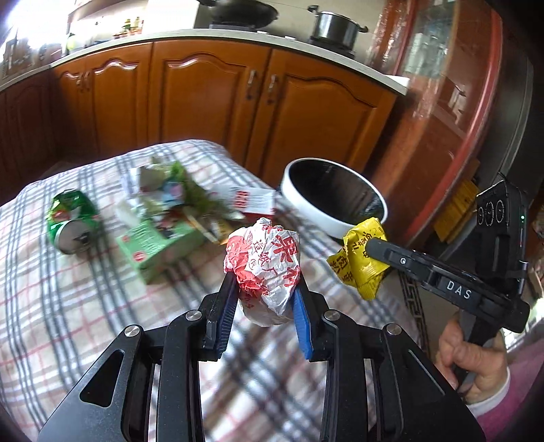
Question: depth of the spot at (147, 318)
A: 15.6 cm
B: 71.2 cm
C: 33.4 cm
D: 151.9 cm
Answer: A

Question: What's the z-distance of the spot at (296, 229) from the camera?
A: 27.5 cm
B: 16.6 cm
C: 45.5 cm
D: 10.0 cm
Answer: A

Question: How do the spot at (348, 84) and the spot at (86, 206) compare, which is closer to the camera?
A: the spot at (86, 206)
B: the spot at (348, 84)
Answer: A

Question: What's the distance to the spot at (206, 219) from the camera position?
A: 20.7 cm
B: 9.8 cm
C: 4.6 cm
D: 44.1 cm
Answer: A

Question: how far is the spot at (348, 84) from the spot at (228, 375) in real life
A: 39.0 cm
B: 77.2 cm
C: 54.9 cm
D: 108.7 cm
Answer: B

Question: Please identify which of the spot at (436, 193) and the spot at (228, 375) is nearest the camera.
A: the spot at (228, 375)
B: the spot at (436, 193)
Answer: A

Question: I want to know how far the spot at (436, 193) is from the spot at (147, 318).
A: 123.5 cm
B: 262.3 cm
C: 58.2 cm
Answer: C

